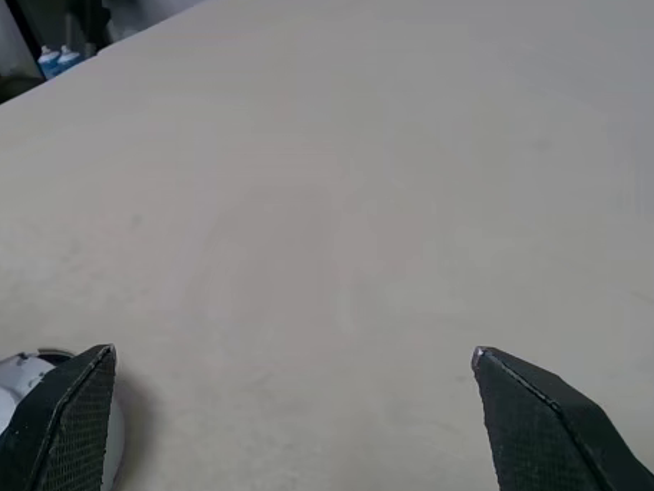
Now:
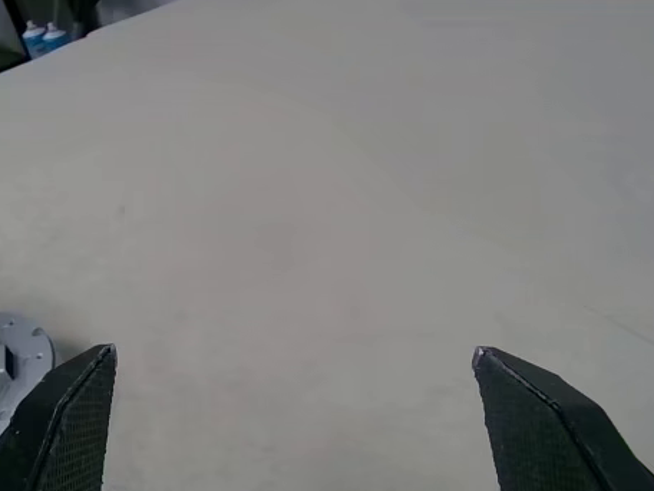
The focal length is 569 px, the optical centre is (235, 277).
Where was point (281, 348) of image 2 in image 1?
[297, 347]
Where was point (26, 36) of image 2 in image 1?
[41, 61]
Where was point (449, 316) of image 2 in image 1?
[464, 305]
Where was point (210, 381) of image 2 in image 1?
[227, 384]
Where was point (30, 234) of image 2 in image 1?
[50, 252]
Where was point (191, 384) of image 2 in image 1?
[209, 388]
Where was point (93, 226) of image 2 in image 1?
[110, 239]
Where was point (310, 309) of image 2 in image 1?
[324, 307]
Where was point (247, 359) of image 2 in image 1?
[263, 360]
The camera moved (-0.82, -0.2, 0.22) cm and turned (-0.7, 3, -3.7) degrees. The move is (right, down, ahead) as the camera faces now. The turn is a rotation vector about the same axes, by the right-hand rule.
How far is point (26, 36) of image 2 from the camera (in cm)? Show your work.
In image 1: (41, 61)
Lens distortion: small
With the camera's turn undone = (41, 61) rotated by (0.7, -3, 3.7) degrees = (21, 35)
Disparity in x = 21 - 26 = -5 px, too small to triangulate
Depth by eye ≈ 123.8 cm
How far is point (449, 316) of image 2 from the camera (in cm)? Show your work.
In image 1: (464, 305)
Lens distortion: small
With the camera's turn undone = (464, 305) rotated by (0.7, -3, 3.7) degrees = (428, 311)
Disparity in x = 428 - 449 = -21 px
Pixels from centre = 428 - 235 = 193 px
Depth = (focal length × move right - pixels from centre × move ahead) / disparity = (569 × (-0.82) - 193 × 0.22) / (-21) = (-466.58 - 42.46) / (-21) = -509.04 / (-21) = 24.2 cm
